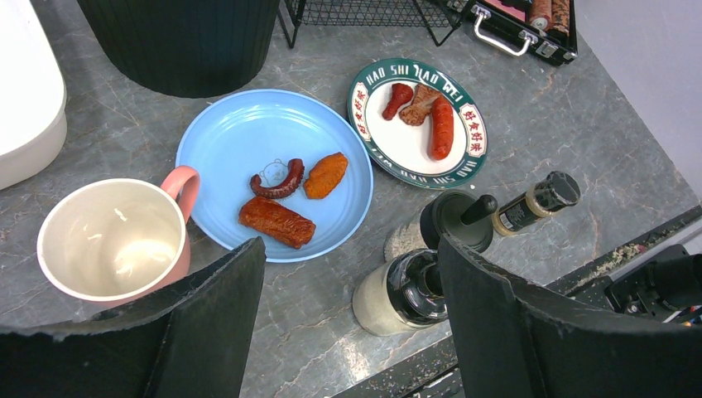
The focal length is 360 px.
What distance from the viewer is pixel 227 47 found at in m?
0.35

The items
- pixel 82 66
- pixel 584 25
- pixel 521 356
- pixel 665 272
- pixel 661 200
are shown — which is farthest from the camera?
pixel 584 25

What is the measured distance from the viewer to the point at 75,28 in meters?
0.39

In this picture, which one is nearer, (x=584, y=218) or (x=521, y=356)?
(x=521, y=356)

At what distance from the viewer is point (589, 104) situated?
0.65 m

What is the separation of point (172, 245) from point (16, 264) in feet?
0.40

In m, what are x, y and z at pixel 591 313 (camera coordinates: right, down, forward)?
(0.048, 0.023, 0.072)

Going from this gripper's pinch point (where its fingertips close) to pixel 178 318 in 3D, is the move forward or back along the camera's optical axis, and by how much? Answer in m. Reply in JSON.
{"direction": "back", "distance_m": 0.075}

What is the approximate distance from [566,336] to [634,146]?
749 mm

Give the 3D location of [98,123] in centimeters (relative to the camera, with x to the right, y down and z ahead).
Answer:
(-25.9, -7.7, 35.5)

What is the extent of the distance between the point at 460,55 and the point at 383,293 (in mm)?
452

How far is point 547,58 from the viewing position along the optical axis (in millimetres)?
642

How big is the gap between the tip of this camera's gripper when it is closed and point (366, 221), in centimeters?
25.6

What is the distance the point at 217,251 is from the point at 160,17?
0.21m

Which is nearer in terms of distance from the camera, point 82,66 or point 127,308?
point 127,308

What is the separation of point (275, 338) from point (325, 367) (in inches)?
2.13

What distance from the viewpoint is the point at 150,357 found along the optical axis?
65 millimetres

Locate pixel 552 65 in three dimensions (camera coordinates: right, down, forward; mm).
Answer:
(360, -248, 655)

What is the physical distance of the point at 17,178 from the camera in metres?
0.30

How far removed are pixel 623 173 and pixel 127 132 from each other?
2.357ft

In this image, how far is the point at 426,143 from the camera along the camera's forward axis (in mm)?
472

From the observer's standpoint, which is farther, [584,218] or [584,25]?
[584,25]

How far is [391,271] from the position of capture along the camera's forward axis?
286 mm

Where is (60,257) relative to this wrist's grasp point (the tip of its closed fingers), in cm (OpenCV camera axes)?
(-18.8, 1.8, 7.7)

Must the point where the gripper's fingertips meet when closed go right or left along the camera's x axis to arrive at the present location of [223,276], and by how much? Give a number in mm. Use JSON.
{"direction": "left", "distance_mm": 36}

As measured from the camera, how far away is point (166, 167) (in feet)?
1.18

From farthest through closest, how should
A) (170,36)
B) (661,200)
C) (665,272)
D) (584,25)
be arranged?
(584,25)
(661,200)
(665,272)
(170,36)
